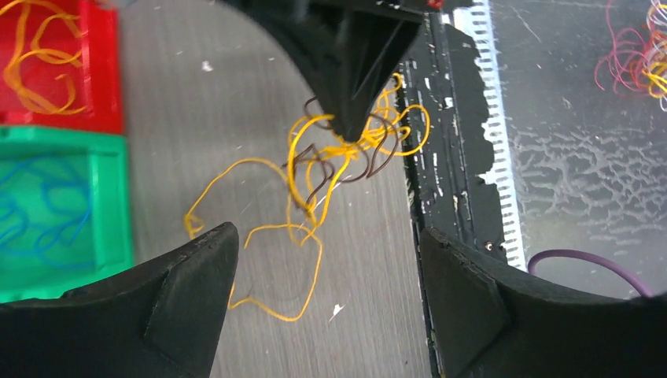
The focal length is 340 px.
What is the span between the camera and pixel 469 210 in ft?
1.313

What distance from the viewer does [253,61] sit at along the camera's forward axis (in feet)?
1.112

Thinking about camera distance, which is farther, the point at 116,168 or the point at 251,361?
the point at 251,361

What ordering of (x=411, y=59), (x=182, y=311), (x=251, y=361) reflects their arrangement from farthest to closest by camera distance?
(x=411, y=59) > (x=251, y=361) > (x=182, y=311)

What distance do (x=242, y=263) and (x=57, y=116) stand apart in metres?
0.193

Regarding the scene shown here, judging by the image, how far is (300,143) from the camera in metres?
0.352

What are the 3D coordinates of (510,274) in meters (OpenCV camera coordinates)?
(0.048, 0.022, 0.091)

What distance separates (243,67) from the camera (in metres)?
0.337

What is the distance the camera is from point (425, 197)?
38.8 cm

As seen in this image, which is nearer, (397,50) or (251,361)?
(397,50)

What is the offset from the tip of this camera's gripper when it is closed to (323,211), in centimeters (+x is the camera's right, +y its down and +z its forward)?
(-0.8, 0.3, 21.0)

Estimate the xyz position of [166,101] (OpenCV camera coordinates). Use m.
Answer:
(-0.158, -0.085, 0.320)

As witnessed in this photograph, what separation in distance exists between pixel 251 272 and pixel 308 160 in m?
0.128

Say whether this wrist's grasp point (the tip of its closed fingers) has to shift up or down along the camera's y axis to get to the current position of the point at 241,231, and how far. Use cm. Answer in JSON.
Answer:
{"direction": "down", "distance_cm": 2.3}

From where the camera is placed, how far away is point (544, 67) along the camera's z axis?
0.422 metres

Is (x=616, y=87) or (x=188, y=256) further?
(x=616, y=87)

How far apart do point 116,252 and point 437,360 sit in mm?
356

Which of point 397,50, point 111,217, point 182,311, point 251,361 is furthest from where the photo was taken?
point 251,361

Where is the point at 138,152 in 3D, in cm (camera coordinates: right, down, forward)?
(-18.2, -3.6, 31.5)

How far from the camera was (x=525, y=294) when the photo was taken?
0.074m

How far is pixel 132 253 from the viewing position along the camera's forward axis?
0.291 meters

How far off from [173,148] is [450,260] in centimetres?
29.2

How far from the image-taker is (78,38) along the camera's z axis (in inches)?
11.66

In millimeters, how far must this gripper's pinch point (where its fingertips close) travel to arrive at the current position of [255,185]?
208

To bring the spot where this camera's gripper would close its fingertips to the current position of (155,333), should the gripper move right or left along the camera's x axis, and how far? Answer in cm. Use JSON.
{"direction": "left", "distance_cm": 4.0}

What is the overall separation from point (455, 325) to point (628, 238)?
507 millimetres

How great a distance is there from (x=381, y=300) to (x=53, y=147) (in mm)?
332
